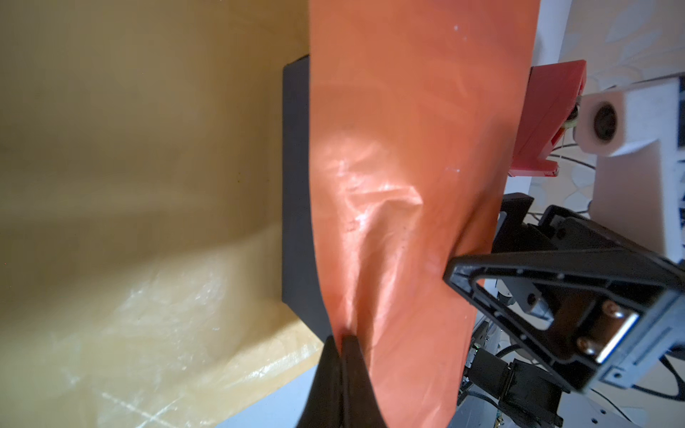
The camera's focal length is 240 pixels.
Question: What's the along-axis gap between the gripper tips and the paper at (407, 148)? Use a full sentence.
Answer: Counting only the direction the gripper points, the paper at (407, 148) is ahead of the jaw tips by 0.018 m.

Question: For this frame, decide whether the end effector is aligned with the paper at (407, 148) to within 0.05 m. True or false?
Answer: false

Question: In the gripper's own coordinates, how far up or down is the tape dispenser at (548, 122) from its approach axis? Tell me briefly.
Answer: Shift 0.042 m up.

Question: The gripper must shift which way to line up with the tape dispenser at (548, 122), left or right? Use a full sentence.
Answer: With the gripper as reference, the tape dispenser at (548, 122) sits to the right.

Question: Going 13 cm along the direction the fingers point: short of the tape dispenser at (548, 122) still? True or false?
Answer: true

